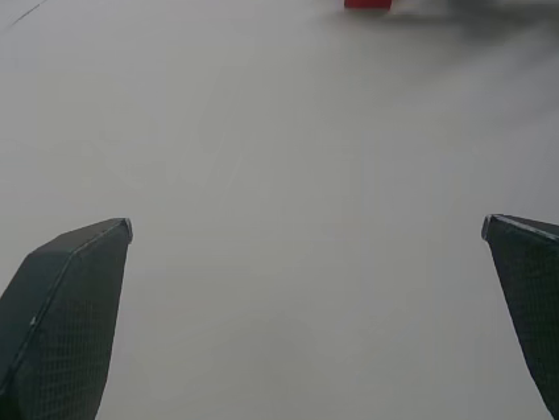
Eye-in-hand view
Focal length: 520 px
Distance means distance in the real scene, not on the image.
Measured point to point, the spot at <367, 19> and the spot at <70, 291> are 29.2 centimeters apart.
Measured point to point, the spot at <541, 309> and the spot at <338, 44> are 24.4 centimeters apart.
Measured point to point, the spot at <546, 41> and the spot at <103, 350> are 29.7 centimeters apart.
Looking through the camera, the spot at <338, 44> is about 30.2 centimeters away.
